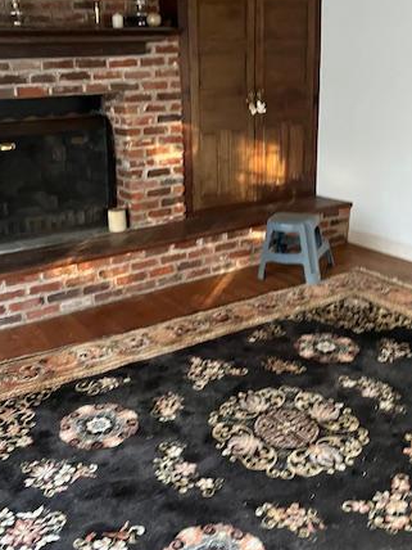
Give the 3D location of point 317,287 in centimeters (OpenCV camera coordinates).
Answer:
(69, 7, 389)

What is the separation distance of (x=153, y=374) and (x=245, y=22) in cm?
267

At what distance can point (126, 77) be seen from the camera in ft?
12.9

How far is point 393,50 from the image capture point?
4.22 metres

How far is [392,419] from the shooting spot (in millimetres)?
2558

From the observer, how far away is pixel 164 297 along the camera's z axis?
3.84 meters

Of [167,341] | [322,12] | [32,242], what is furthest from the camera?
[322,12]

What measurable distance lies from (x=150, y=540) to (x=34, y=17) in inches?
118

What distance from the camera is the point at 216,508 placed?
82.1 inches

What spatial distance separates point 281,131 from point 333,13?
3.09 ft

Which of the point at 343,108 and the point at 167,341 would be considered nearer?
the point at 167,341

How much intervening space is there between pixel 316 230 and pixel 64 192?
66.1 inches

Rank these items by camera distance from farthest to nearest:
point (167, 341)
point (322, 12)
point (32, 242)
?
point (322, 12), point (32, 242), point (167, 341)

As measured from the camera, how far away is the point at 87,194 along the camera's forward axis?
4.17 metres

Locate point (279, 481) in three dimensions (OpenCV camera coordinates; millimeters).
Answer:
(251, 707, 2212)

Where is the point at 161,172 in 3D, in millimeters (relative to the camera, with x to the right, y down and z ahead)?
(-307, -698, 4212)

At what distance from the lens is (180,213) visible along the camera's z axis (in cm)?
439

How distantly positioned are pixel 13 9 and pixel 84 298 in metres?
1.72

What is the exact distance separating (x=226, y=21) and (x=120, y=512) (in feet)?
10.9

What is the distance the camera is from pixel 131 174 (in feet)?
13.4

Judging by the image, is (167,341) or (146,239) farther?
(146,239)

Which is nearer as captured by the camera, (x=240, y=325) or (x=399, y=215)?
(x=240, y=325)

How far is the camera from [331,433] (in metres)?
2.47
